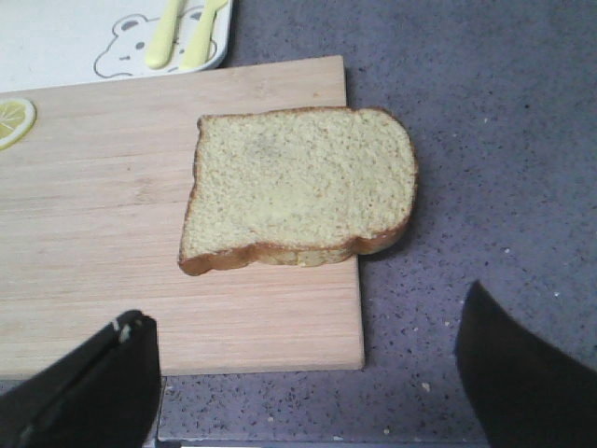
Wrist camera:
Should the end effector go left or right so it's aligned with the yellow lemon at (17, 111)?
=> left
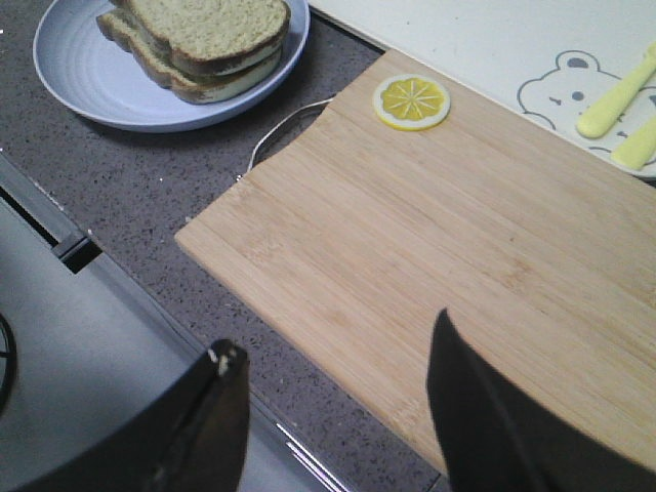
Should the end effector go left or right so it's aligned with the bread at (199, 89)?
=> left
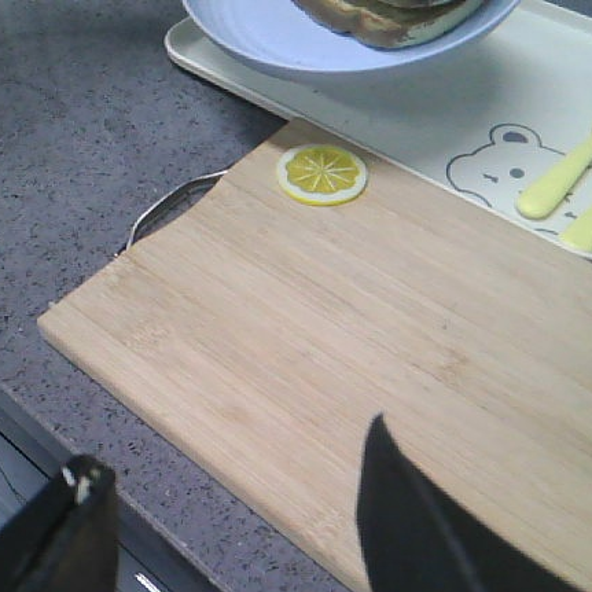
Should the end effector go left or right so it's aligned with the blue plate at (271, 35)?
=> right
